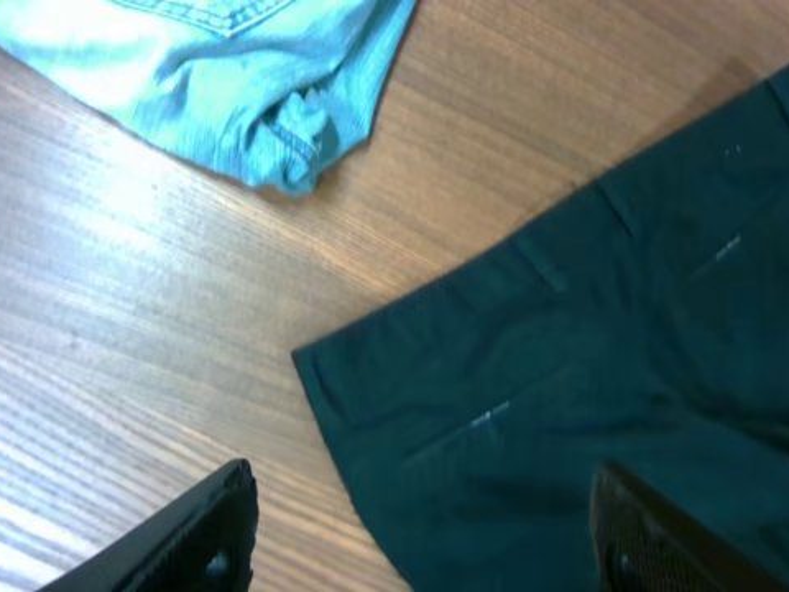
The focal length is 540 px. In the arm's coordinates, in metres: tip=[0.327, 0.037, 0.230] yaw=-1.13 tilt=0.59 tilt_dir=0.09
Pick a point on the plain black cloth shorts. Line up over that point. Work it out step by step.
Plain black cloth shorts: pixel (696, 334)
Going straight down, the gripper lands at: (339, 387)
Error right in the image ≈ 0.256 m
Error up in the image ≈ 0.035 m
Image right, in the arm's axes = (cos(yaw), sin(yaw)) = (cos(-1.13), sin(-1.13)) = (0.427, -0.904)
Image up, in the arm's axes = (-sin(yaw), cos(yaw)) = (0.904, 0.427)
Move = error right · image right + error up · image up = 0.256 · (0.427, -0.904) + 0.035 · (0.904, 0.427) = (0.141, -0.216) m
Goal = tip + move = (0.327, 0.037) + (0.141, -0.216) = (0.468, -0.179) m
Length of the move = √(0.141² + (-0.216)²) = 0.258 m
Lined up already (within 0.02 m)? 0.258 ≥ 0.02, so no
